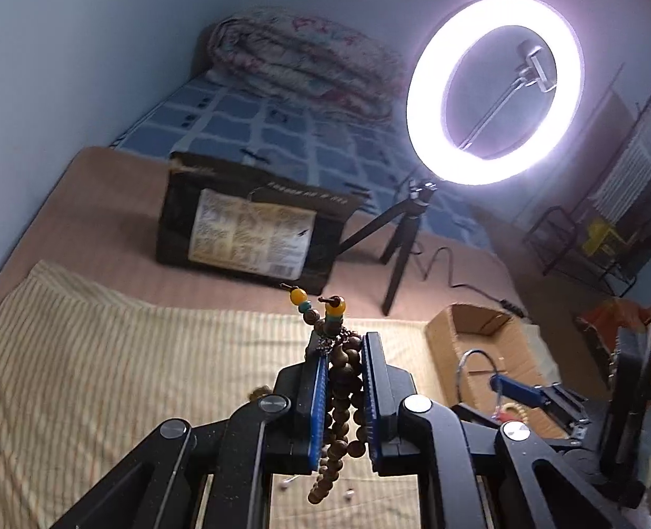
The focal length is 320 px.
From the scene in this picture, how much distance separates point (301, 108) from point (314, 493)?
1123mm

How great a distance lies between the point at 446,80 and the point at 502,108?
103 millimetres

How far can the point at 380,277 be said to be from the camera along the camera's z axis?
539 mm

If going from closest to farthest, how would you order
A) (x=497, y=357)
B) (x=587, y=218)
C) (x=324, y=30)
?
(x=497, y=357), (x=324, y=30), (x=587, y=218)

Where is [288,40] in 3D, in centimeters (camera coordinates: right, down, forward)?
(-12.8, -71.3, 85.7)

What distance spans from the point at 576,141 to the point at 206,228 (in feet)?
7.694

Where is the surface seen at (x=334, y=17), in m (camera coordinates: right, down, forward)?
(0.026, -1.077, 1.116)

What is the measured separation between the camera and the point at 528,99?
1.010 feet

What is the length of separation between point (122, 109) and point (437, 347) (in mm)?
746

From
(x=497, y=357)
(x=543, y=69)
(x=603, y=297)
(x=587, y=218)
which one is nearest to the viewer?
(x=543, y=69)

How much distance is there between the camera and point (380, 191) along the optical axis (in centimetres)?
80.0

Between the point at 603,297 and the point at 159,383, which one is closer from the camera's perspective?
the point at 159,383

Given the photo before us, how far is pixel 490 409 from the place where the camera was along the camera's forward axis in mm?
401

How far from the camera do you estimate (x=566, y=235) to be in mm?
1680

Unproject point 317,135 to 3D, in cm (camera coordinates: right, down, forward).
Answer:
(-2.8, -38.0, 90.3)

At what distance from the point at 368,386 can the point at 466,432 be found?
3.0 cm

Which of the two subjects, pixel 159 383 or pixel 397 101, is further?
pixel 397 101

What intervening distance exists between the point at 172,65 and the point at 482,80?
0.820m

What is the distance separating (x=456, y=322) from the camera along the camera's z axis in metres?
0.478

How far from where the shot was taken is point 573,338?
1333mm

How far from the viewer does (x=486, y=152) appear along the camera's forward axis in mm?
364

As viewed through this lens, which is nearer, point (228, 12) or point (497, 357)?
point (497, 357)

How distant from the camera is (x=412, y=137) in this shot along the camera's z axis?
1.055 ft
